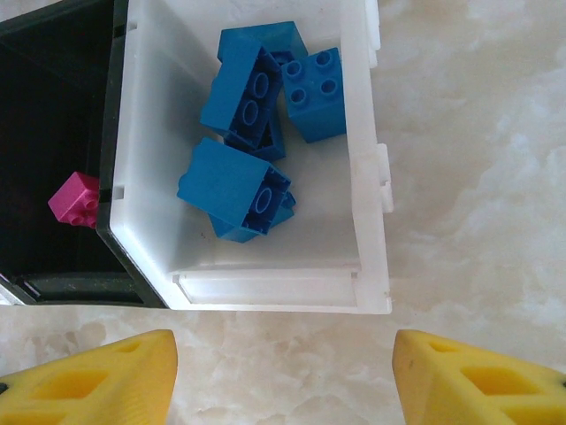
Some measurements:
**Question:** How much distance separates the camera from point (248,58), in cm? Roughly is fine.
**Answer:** around 17 cm

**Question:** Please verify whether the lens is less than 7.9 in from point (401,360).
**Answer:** yep

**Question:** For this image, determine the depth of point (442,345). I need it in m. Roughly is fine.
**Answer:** around 0.08 m

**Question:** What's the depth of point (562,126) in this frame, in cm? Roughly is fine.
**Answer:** around 17 cm

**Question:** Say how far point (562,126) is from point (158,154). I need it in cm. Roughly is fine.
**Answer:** around 21 cm

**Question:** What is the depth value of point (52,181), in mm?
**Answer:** around 250 mm

